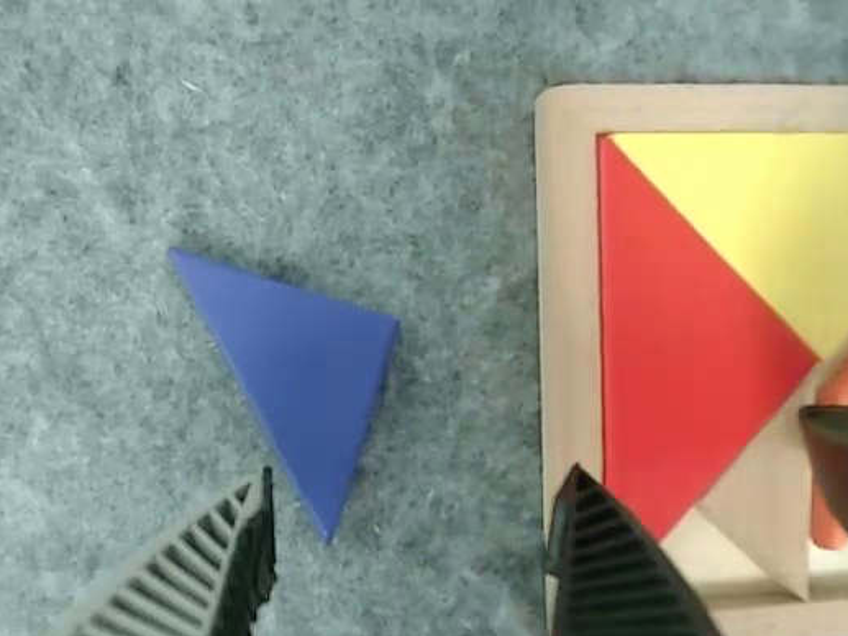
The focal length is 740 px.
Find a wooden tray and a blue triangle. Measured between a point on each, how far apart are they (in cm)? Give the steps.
Wooden tray: pixel (568, 295), depth ≈ 15.7 cm
Blue triangle: pixel (294, 371), depth ≈ 14.7 cm
Offset across the image ≈ 6.0 cm
Depth offset = 15.7 − 14.7 = 1.0 cm
Total distance = √(offset across the image² + depth offset²) = √(6.0² + 1.0²) = 6.1 cm
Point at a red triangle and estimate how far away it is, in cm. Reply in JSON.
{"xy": [681, 343], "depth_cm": 15.7}
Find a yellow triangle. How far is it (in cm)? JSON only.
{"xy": [779, 207], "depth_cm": 15.9}
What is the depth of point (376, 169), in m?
0.16
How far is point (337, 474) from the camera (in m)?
0.15
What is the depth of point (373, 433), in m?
0.16
